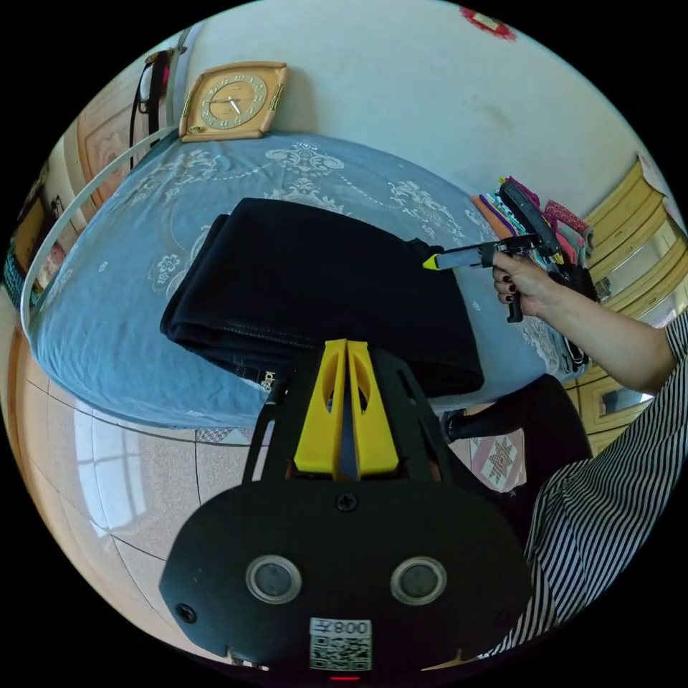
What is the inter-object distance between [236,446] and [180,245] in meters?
1.001

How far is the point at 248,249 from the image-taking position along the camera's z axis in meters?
0.309

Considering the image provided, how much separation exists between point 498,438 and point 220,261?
7.258 ft

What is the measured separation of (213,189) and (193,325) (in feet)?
1.859

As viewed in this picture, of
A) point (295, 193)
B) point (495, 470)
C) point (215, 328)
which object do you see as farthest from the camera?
point (495, 470)

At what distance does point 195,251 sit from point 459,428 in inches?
58.07

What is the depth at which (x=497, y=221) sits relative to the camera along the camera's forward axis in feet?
3.132

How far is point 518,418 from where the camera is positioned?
2.354 ft

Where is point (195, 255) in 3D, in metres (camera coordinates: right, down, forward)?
(-0.349, -0.219, 0.357)

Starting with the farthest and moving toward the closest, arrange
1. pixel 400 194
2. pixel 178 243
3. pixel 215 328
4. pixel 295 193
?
1. pixel 400 194
2. pixel 295 193
3. pixel 178 243
4. pixel 215 328

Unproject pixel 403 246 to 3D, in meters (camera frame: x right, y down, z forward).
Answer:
(0.155, -0.279, 0.486)

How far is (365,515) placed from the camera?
45 mm

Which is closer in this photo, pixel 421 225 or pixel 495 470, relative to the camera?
pixel 421 225

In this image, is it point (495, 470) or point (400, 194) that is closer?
point (400, 194)

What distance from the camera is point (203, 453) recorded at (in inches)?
34.42

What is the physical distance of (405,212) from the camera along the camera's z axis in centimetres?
66.7

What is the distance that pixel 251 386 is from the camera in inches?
12.61

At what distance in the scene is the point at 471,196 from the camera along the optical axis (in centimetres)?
107.6

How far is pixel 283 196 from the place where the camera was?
50.4 cm

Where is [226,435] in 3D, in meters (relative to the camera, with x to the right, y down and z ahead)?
(-0.660, 0.469, 0.942)

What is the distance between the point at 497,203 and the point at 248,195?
1.515 meters

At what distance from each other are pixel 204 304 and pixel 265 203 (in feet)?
0.967
